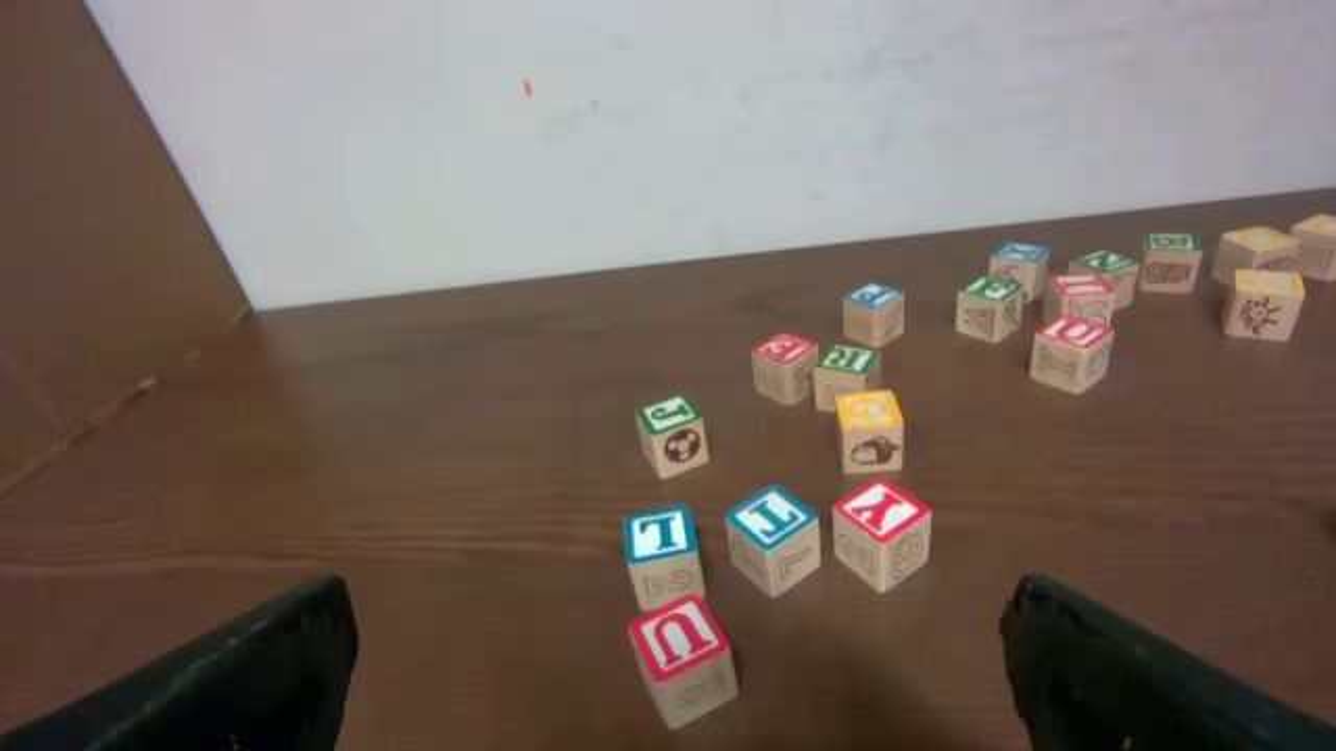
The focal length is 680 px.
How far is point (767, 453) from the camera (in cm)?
37.3
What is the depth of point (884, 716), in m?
0.241
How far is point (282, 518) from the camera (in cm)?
39.6
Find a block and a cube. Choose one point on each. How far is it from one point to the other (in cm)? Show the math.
Block: pixel (884, 518), depth ≈ 28.0 cm
Cube: pixel (773, 524), depth ≈ 28.8 cm
Gap across the image ≈ 4.5 cm
Depth gap = 28.8 - 28.0 = 0.8 cm
Distance = √(gap across the image² + depth gap²) = √(4.5² + 0.8²) = 4.6 cm
